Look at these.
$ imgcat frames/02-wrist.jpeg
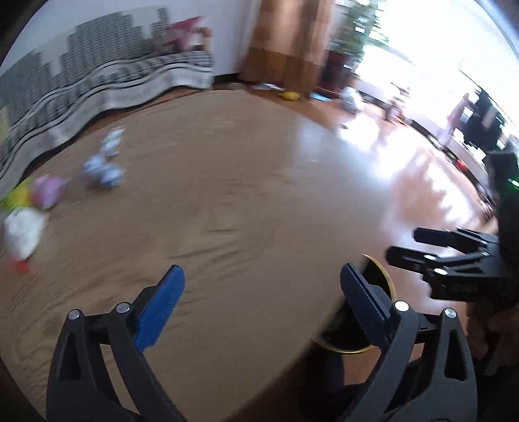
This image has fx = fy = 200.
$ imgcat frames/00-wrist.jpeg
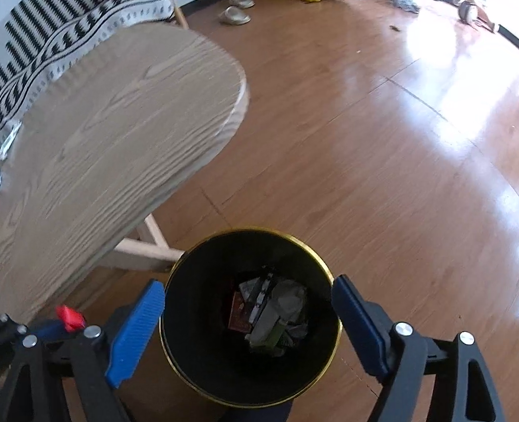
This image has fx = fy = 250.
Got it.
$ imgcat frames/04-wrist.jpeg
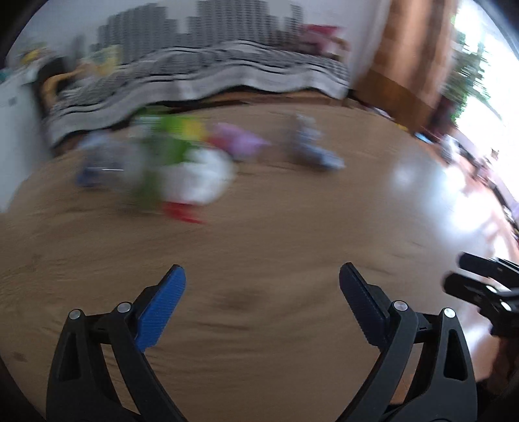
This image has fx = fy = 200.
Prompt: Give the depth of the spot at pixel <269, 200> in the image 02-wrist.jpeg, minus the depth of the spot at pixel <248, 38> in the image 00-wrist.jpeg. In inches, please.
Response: -31 inches

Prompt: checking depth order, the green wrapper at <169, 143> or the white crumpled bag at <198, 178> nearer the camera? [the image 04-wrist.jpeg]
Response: the green wrapper

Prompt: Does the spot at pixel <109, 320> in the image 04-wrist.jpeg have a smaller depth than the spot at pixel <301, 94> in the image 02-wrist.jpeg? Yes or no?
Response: yes

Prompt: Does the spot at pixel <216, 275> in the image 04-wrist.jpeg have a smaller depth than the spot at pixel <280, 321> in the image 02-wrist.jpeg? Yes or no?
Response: no

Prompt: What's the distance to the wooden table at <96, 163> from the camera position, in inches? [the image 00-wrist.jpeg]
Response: 7 inches

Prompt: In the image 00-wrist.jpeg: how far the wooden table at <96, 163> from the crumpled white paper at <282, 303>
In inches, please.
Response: 15 inches

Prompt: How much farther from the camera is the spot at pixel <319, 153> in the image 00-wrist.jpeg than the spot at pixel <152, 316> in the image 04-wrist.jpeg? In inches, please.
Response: 23 inches

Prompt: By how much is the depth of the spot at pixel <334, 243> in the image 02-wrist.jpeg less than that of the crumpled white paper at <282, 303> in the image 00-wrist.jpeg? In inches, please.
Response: 9 inches

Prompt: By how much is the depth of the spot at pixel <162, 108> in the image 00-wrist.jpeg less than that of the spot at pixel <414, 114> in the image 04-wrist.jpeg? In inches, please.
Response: 44 inches

